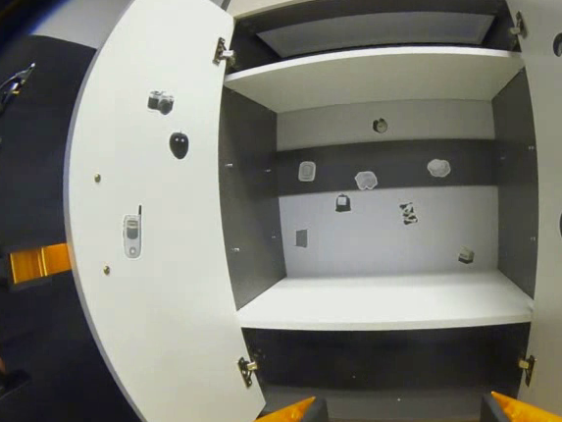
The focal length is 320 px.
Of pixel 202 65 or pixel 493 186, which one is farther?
pixel 493 186

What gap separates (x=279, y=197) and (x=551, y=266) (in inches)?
23.10

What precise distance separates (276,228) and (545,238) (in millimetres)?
547

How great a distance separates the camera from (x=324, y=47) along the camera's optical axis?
0.694m

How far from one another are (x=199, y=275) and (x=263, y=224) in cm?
24.7

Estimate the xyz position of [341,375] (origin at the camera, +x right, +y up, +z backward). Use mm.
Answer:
(100, -369, -539)

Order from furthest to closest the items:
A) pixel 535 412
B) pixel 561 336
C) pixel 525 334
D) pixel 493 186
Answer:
pixel 493 186
pixel 525 334
pixel 561 336
pixel 535 412

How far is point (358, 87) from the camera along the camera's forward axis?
22.67 inches

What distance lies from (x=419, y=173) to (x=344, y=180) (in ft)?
0.538

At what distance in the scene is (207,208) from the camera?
0.473 m

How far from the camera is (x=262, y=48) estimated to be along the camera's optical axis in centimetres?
64.7

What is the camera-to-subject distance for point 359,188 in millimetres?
671

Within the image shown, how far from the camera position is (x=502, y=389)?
0.351m

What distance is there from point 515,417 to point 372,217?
1.979ft

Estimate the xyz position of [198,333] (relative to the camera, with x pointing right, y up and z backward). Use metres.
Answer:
(-0.130, -0.183, -0.408)

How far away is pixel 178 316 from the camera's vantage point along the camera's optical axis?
0.383 metres

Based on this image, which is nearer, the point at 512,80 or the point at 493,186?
the point at 512,80

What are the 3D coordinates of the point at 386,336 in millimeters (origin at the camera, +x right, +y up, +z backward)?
(229, -323, -629)

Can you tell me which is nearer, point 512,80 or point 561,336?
point 561,336

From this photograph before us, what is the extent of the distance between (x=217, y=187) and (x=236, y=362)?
316mm

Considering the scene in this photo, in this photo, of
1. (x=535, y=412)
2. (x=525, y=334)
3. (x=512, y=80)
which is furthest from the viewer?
(x=512, y=80)

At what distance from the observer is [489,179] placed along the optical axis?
558mm

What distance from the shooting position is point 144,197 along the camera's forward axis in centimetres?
36.2
